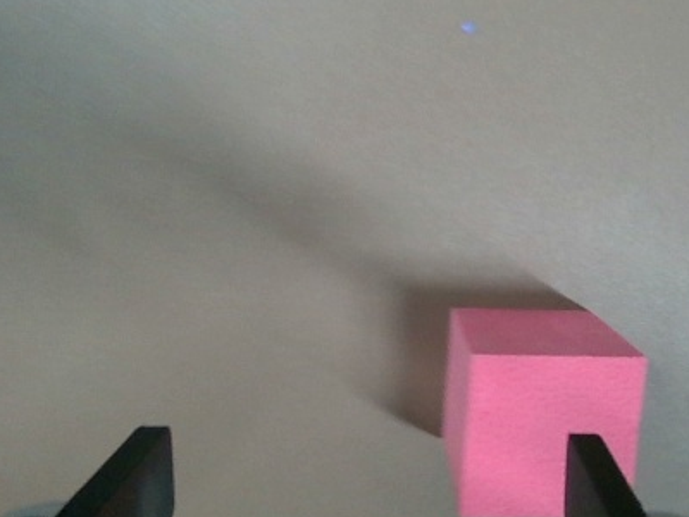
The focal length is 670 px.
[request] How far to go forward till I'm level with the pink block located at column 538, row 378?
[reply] 2.1 inches
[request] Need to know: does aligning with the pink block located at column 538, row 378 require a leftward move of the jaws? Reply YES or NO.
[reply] NO
